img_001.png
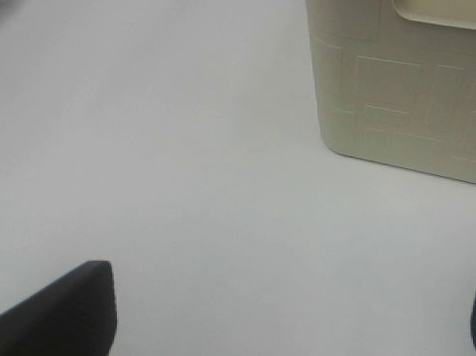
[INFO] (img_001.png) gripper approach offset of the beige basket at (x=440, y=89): 9.9 inches
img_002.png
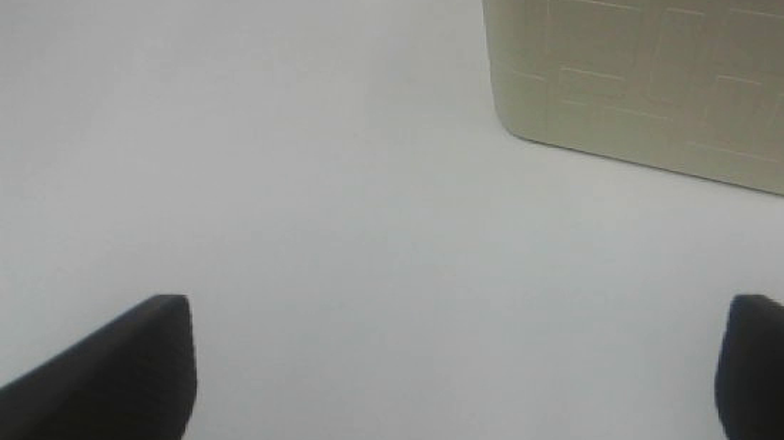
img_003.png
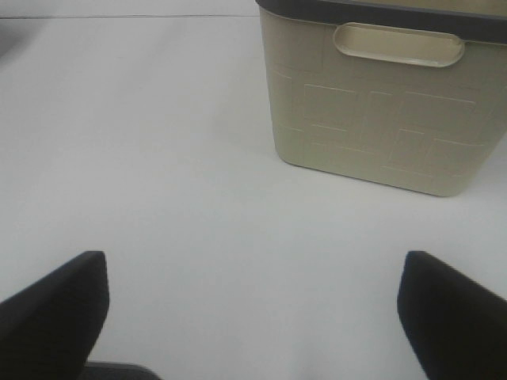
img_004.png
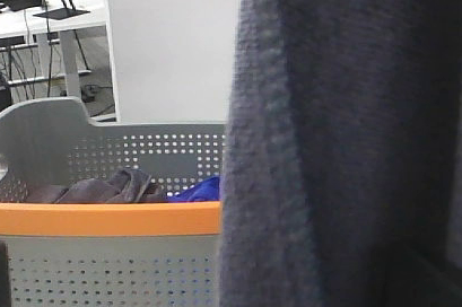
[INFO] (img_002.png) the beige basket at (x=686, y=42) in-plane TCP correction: 4.7 inches to the right and 0.0 inches up
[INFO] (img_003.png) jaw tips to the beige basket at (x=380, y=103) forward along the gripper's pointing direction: 9.6 inches
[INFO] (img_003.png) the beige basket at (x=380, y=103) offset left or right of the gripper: 4.6 inches to the right
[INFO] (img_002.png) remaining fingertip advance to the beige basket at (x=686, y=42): 9.7 inches
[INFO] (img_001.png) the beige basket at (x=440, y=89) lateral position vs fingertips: 4.4 inches to the right
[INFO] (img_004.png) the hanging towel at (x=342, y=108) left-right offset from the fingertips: 1.0 inches to the right
